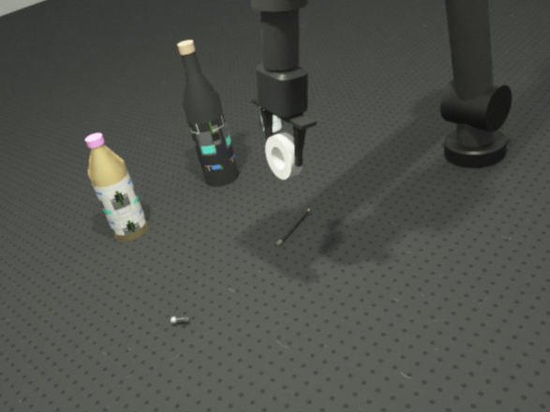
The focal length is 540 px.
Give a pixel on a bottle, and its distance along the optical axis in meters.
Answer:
[207, 122], 1.061 meters

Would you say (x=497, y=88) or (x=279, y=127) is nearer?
(x=497, y=88)

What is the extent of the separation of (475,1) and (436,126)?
0.364 m

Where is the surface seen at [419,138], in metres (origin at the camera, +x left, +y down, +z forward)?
(-0.307, -0.145, 1.158)

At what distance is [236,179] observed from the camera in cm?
115.6

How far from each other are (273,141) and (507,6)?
139.9 cm

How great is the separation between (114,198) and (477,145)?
683mm

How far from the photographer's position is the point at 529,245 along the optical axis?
2.708 feet

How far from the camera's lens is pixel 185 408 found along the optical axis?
689 millimetres

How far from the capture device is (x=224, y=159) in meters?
1.114

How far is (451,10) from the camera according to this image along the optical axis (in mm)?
881

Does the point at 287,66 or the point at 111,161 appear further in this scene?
the point at 111,161

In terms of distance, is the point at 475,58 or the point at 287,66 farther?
the point at 475,58

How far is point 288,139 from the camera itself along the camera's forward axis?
71.2 cm

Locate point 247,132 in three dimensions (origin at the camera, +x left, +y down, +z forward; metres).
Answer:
(0.068, -0.184, 1.340)

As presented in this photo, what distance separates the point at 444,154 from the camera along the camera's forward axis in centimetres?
107.1

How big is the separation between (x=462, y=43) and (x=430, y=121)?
31.9cm

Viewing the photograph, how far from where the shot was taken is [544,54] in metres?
1.392
